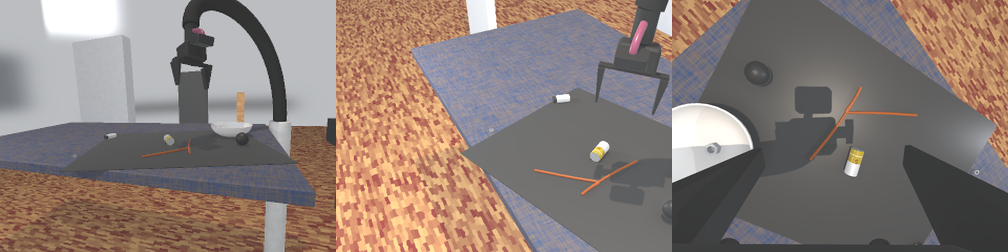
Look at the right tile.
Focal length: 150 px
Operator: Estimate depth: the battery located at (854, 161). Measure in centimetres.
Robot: 28.2 centimetres
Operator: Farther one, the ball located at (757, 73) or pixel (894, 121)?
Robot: pixel (894, 121)
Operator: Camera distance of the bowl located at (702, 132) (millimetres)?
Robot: 265 millimetres
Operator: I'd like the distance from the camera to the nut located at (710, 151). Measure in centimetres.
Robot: 26.6 centimetres
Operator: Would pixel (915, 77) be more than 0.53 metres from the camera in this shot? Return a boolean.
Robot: false
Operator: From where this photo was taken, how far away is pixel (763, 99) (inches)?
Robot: 10.8 inches
